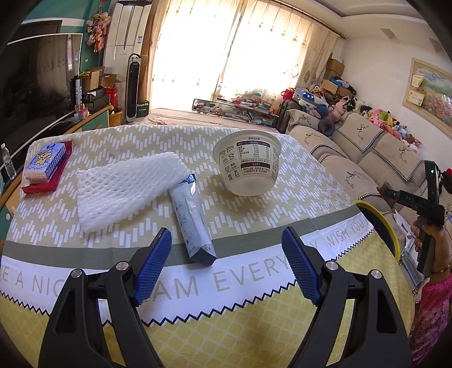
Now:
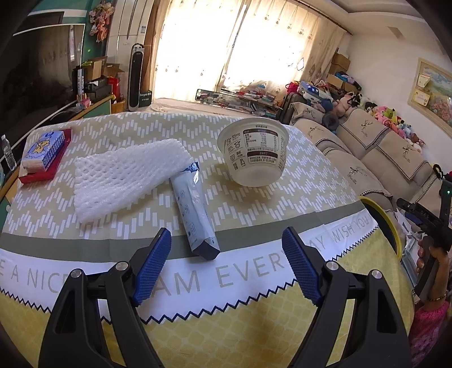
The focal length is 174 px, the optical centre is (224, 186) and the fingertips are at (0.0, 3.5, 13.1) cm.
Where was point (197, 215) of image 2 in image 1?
[194, 224]
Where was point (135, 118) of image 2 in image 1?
[133, 131]
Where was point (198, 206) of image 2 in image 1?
[195, 216]
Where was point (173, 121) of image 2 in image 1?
[170, 133]
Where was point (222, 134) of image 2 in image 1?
[217, 147]
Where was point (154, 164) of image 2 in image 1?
[153, 176]
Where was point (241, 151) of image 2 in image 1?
[235, 162]
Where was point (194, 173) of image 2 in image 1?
[191, 185]
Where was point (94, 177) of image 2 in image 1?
[96, 189]
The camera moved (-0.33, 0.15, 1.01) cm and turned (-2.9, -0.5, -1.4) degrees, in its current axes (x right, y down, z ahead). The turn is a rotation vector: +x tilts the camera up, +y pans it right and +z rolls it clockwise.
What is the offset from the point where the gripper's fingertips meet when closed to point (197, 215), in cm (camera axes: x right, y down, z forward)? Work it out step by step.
In image 1: (194, 224)
Lens distortion: small
Without the rotation = (194, 224) rotated by (2.9, 0.5, 1.4) degrees = (195, 214)
Parallax in x = 195 - 197 = -2 px, too small to triangulate
Depth by eye ≈ 13.9 cm
Right of the camera = (x - centre x) × depth / focal length = (197 - 224) × 13.9 / 174 = -2.2 cm
Down from the camera = (y - centre y) × depth / focal length = (215 - 186) × 13.9 / 174 = 2.3 cm
From the fingertips = (right, down, depth) - fingertips = (-2.2, 2.3, 13.9) - (0.0, 3.5, 13.1) = (-2.2, -1.2, 0.8) cm
Between the fingers? maybe
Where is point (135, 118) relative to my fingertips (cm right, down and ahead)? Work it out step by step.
In image 1: (133, 131)
Lens distortion: too large to triangulate
Depth by eye ≈ 24.5 cm
Right of the camera ≈ -14.8 cm
Down from the camera ≈ -11.2 cm
From the fingertips = (right, down, depth) - fingertips = (-14.8, -11.2, 24.5) - (0.0, 3.5, 13.1) = (-14.8, -14.7, 11.4) cm
Between the fingers? no
